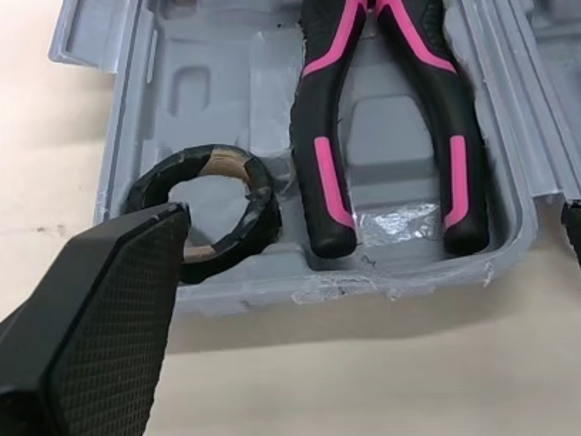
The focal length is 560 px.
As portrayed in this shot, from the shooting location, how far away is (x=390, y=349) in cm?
14.3

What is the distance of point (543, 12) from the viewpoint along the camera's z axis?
18.1 centimetres

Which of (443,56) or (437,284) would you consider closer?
(437,284)

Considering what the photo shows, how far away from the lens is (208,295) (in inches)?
5.71

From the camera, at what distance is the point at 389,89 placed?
0.177 m

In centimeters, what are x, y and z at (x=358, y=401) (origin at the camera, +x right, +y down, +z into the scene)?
(1.7, 4.4, 14.0)

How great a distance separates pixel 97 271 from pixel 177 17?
0.531 ft

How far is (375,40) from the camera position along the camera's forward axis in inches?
7.39

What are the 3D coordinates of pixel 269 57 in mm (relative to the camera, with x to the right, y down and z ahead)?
(-7, -55, 188)

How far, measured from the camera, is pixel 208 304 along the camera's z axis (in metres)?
0.147

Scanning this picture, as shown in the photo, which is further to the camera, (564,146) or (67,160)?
(67,160)

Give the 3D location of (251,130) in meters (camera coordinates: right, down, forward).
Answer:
(-0.012, -0.027, 0.175)

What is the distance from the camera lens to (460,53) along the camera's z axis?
0.175 metres

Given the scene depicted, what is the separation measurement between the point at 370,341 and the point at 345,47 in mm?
93

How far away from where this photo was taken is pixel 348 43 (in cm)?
17.9

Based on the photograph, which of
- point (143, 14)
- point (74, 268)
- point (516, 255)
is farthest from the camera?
point (143, 14)

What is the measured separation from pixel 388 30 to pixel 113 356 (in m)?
0.151

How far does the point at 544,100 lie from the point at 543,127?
0.034 feet

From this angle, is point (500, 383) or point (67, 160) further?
point (67, 160)

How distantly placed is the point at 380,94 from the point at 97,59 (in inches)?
3.72

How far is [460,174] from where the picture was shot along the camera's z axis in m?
0.151

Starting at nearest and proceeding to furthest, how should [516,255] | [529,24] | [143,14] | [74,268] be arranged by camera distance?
1. [74,268]
2. [516,255]
3. [529,24]
4. [143,14]

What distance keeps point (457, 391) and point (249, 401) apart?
5.1 cm
